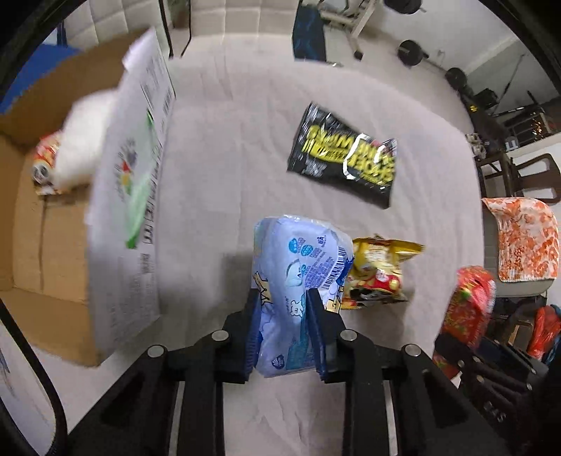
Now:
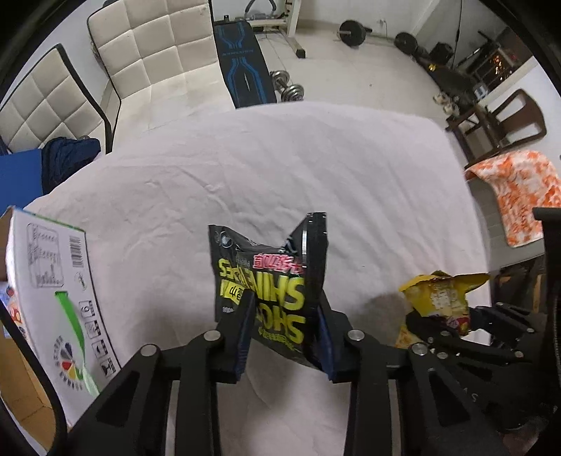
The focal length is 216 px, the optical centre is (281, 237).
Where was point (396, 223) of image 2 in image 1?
[446, 208]
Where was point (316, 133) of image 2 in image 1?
[406, 121]
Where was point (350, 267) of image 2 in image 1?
[416, 226]
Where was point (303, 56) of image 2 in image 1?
[360, 59]
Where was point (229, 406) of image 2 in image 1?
hidden
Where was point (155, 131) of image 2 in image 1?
[280, 61]
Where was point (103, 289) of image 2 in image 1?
[177, 178]
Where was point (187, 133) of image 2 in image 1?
[312, 75]
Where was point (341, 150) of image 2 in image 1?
[420, 141]
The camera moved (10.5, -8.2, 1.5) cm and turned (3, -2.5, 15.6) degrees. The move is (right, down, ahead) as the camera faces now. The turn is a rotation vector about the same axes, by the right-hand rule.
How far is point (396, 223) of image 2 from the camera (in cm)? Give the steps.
Match in image 1: (446, 208)
Lens distortion: too large to triangulate
Estimated depth ≈ 23.4 cm
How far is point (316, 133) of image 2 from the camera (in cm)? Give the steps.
Match in image 1: (406, 121)
Lens distortion: too large to triangulate
Estimated depth ≈ 23.6 cm
